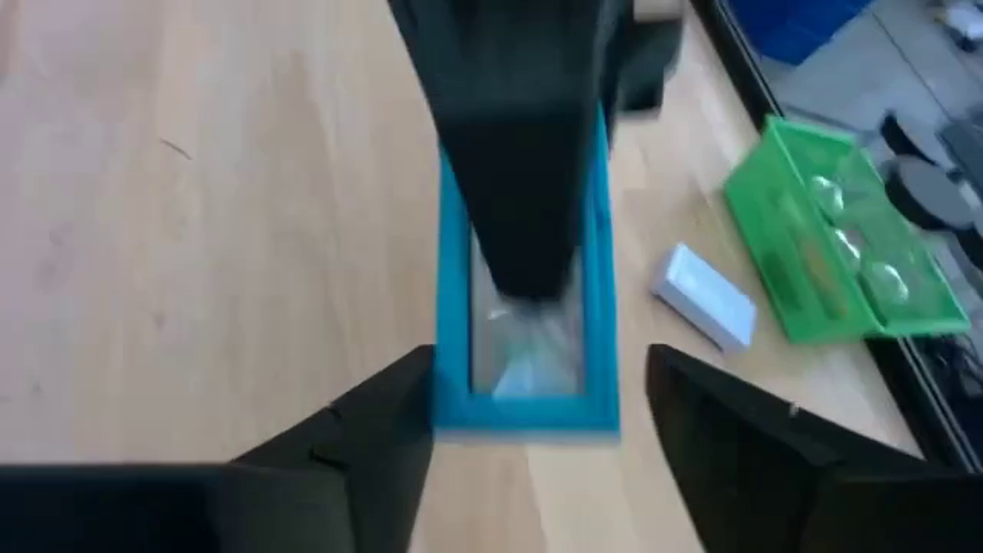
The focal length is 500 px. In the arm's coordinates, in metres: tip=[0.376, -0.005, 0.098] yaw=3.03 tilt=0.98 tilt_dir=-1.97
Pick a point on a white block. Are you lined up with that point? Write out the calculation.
White block: at (691, 286)
Going straight down, the gripper lands at: (543, 364)
Error right in the image ≈ 0.143 m
Error up in the image ≈ 0.103 m
Image right, in the arm's axes = (cos(yaw), sin(yaw)) = (cos(3.03), sin(3.03)) = (-0.994, 0.111)
Image up, in the arm's axes = (-sin(yaw), cos(yaw)) = (-0.111, -0.994)
Move = error right × image right + error up × image up = 0.143 × (-0.994, 0.111) + 0.103 × (-0.111, -0.994) = (-0.154, -0.087) m
Target = tip + move = (0.376, -0.005) + (-0.154, -0.087) = (0.222, -0.092) m
Length of the move = √((-0.154)² + (-0.087)²) = 0.177 m
Lined up (within 0.02 m)? 0.177 ≥ 0.02, so no
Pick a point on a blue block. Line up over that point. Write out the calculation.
Blue block: at (469, 409)
Going straight down, the gripper lands at: (543, 364)
Error right in the image ≈ -0.019 m
Error up in the image ≈ -0.014 m
Image right, in the arm's axes = (cos(yaw), sin(yaw)) = (cos(3.03), sin(3.03)) = (-0.994, 0.111)
Image up, in the arm's axes = (-sin(yaw), cos(yaw)) = (-0.111, -0.994)
Move = error right × image right + error up × image up = -0.019 × (-0.994, 0.111) + (-0.014) × (-0.111, -0.994) = (0.020, 0.012) m
Target = tip + move = (0.376, -0.005) + (0.020, 0.012) = (0.396, 0.007) m
Length of the move = √(0.020² + 0.012²) = 0.023 m
Lined up to begin with (within 0.02 m)? 0.023 ≥ 0.02, so no
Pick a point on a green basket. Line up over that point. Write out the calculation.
Green basket: at (834, 277)
Going straight down, the gripper lands at: (543, 364)
Error right in the image ≈ 0.227 m
Error up in the image ≈ 0.113 m
Image right, in the arm's axes = (cos(yaw), sin(yaw)) = (cos(3.03), sin(3.03)) = (-0.994, 0.111)
Image up, in the arm's axes = (-sin(yaw), cos(yaw)) = (-0.111, -0.994)
Move = error right × image right + error up × image up = 0.227 × (-0.994, 0.111) + 0.113 × (-0.111, -0.994) = (-0.238, -0.087) m
Target = tip + move = (0.376, -0.005) + (-0.238, -0.087) = (0.138, -0.092) m
Length of the move = √((-0.238)² + (-0.087)²) = 0.253 m
Lined up to begin with (within 0.02 m)? 0.253 ≥ 0.02, so no
